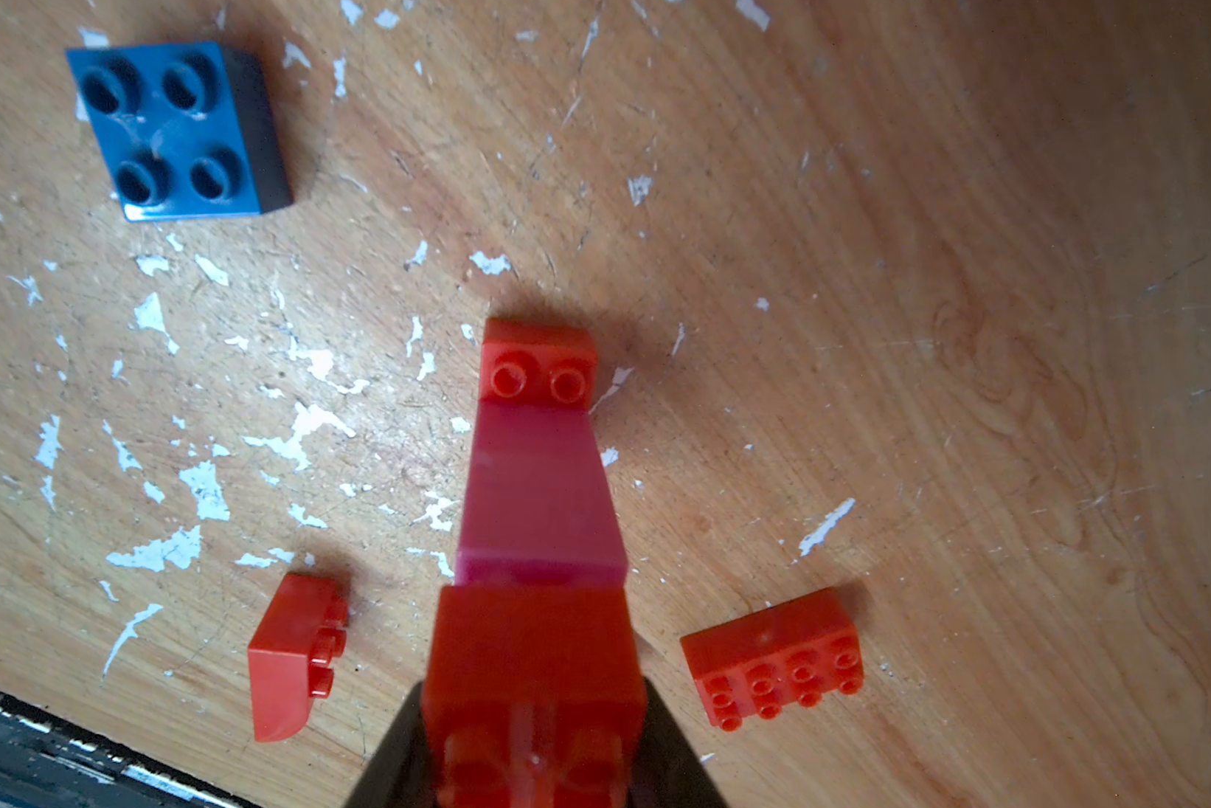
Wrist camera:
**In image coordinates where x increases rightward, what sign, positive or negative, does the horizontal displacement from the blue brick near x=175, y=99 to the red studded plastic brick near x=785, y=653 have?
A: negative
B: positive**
B

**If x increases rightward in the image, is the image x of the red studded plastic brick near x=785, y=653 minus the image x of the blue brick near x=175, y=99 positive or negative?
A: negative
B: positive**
B

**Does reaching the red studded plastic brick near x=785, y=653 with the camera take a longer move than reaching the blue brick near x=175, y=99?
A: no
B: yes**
B

